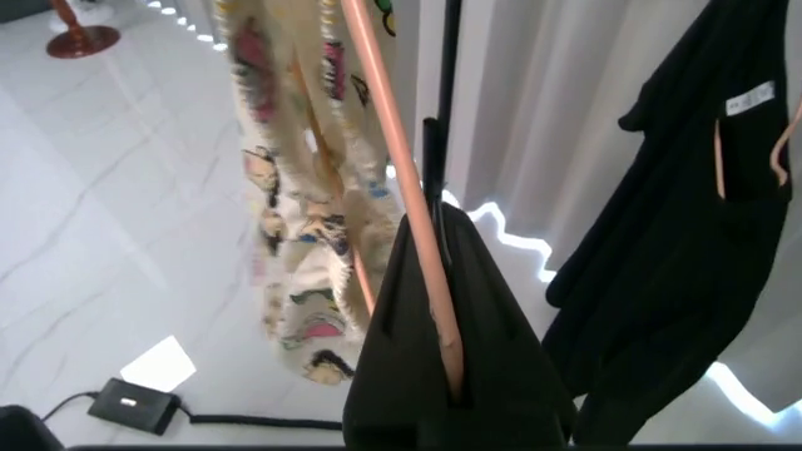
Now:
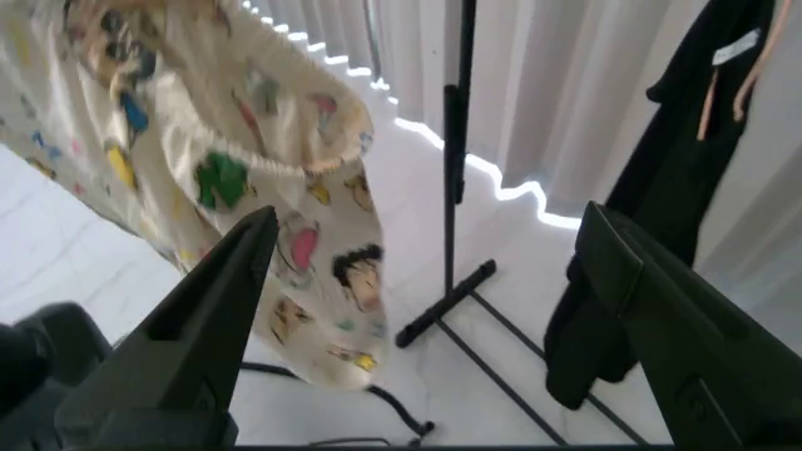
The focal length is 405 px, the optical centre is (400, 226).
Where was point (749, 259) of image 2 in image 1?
hidden
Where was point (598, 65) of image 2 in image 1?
[552, 93]
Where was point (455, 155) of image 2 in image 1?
[428, 191]
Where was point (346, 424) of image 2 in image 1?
out of view
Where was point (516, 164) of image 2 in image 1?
[475, 187]
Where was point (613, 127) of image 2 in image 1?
[568, 150]
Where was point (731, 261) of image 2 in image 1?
hidden
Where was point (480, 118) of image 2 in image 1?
hidden
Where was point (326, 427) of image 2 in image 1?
out of view
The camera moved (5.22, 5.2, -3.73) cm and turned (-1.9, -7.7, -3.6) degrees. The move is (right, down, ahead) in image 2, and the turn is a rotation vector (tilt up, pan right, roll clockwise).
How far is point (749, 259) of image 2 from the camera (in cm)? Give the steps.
In image 1: hidden, so can't triangulate
Estimated depth ≈ 93.7 cm
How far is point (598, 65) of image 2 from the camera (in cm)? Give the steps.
In image 1: (552, 93)
Lens distortion: small
Corrected for the turn = (552, 93) rotated by (1.9, 7.7, 3.6) degrees = (629, 81)
Disparity in x = 629 − 598 = 31 px
Pixels from centre = 629 − 400 = 229 px
Depth = (focal length × move right − pixels from centre × move ahead) ÷ disparity = (405 × 5.22 − 229 × (-3.73)) ÷ 31 = (2114.1 − (-854.17)) ÷ 31 = 2968.27 ÷ 31 = 95.8 cm
